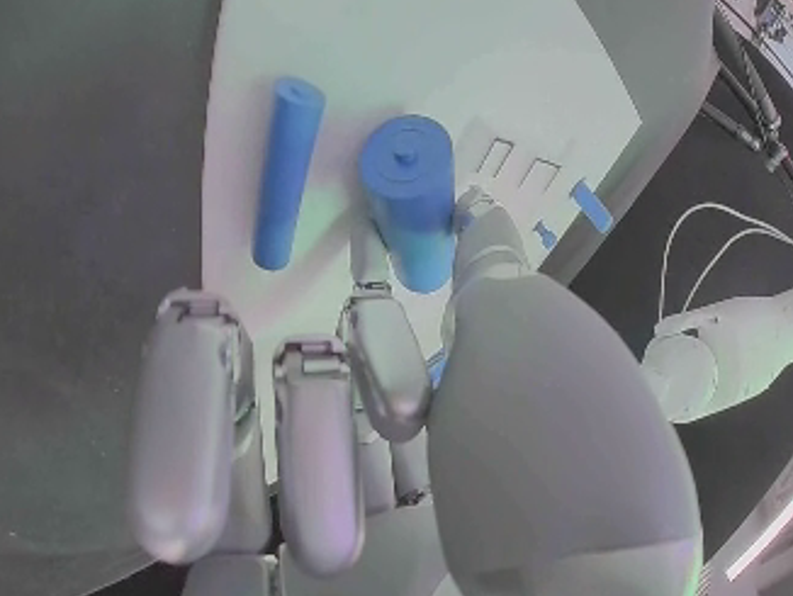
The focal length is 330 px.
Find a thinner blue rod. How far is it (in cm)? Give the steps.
Location: (285, 169)
Edge pixels: (268, 268), (302, 81)
Size in the image = √((302 − 268)² + (268 − 81)²) = 190 px
Physical size ≈ 4.9 cm
Distance from the camera = focal length × physical size ÷ size in the image = 330 × 4.9 ÷ 190 = 8.5 cm
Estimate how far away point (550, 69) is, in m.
0.153
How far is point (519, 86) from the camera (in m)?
0.147
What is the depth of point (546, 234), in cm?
27.2
